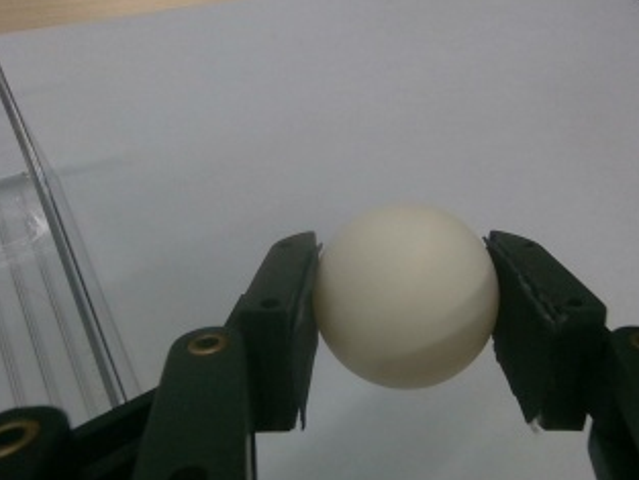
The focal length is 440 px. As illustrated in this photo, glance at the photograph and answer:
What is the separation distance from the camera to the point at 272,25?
0.325 metres

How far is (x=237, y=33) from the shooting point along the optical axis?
0.314 m

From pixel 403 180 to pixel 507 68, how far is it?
16.1cm

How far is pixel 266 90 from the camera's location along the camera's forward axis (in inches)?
11.31

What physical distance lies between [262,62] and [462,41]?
16.7 centimetres

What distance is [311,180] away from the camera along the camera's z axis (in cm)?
25.3

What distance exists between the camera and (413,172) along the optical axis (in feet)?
0.872

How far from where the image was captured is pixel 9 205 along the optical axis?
220 millimetres

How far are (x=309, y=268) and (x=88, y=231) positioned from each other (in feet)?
0.548

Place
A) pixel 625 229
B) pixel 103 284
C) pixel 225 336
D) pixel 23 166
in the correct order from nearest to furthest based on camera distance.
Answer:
pixel 225 336, pixel 103 284, pixel 23 166, pixel 625 229

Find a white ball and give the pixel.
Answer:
(407, 297)

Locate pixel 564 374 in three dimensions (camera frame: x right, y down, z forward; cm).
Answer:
(3.9, 2.2, 6.7)

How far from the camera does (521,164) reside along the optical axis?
28.2cm

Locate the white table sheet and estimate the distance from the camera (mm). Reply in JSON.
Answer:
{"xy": [499, 109], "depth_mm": 311}

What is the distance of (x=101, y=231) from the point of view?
0.720 ft

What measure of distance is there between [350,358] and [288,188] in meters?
0.172

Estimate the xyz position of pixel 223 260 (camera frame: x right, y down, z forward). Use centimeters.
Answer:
(-4.6, 1.0, 21.9)

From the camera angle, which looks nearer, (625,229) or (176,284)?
(176,284)

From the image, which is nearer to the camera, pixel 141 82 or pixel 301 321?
pixel 301 321
